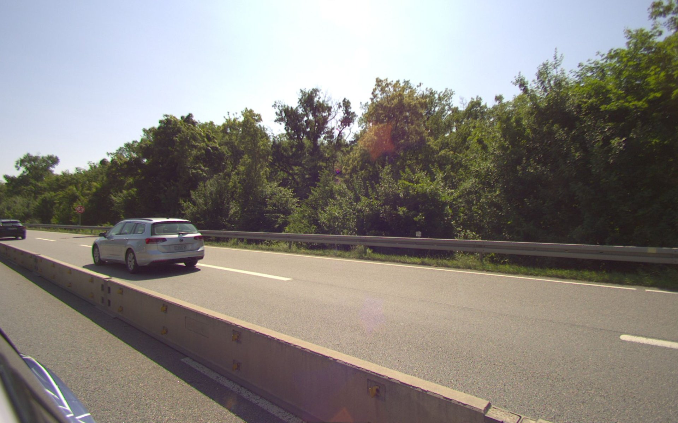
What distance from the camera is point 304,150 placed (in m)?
34.0

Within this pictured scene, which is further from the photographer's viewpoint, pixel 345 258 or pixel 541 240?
pixel 345 258

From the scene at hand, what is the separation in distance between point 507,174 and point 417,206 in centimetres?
401

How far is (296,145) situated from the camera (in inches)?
1420

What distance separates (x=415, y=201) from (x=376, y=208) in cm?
162

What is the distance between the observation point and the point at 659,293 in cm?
626

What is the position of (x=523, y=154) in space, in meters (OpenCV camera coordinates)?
(5.87, -1.67, 10.92)

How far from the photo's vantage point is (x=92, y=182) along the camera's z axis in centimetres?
5659

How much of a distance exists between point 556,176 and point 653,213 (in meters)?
2.31

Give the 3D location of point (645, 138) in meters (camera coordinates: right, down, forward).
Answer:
(7.52, -1.69, 8.50)

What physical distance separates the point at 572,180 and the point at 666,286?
12.6 ft

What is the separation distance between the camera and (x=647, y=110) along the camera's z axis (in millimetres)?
8987

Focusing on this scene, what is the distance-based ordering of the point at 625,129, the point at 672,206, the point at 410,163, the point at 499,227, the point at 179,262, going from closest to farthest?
the point at 179,262, the point at 672,206, the point at 625,129, the point at 499,227, the point at 410,163

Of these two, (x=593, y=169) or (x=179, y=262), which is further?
(x=593, y=169)

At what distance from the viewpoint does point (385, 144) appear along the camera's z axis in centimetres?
1846

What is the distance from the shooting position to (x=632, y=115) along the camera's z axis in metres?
9.14

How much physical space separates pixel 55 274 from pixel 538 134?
1327 cm

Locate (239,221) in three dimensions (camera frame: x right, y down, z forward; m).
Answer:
(-7.56, 0.86, 28.43)

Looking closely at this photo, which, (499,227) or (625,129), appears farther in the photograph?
(499,227)

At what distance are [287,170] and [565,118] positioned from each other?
2734 centimetres

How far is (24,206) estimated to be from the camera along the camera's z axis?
64.3m

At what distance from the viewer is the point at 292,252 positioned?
14.2m

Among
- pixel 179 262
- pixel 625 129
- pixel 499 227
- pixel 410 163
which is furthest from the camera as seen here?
pixel 410 163
